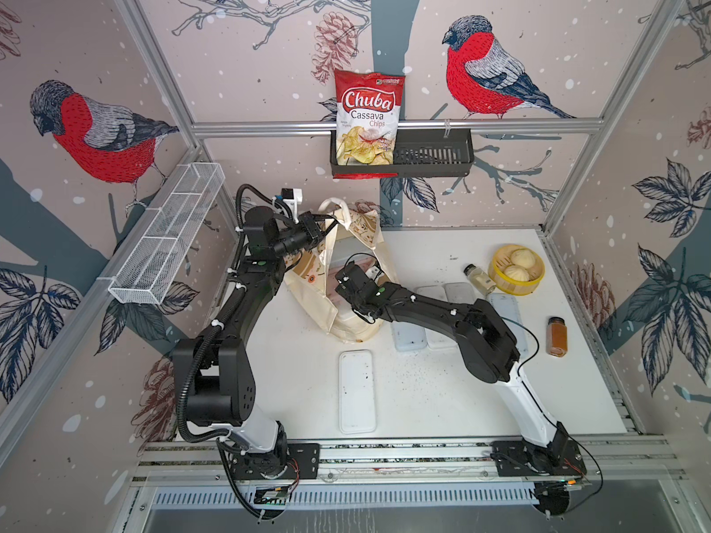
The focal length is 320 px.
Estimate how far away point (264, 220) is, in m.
0.638
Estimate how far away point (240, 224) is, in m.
0.635
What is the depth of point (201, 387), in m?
0.463
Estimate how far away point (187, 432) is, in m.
0.414
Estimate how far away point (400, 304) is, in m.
0.670
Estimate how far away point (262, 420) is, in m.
0.606
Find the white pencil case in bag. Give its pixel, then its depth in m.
(356, 367), 0.868 m
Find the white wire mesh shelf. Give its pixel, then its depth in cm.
(188, 204), 87.1 cm
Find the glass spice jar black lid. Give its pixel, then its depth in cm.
(478, 278), 104.1 cm
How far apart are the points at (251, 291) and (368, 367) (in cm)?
42.3
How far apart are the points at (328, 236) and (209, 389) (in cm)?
41.2
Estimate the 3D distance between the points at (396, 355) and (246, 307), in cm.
50.5
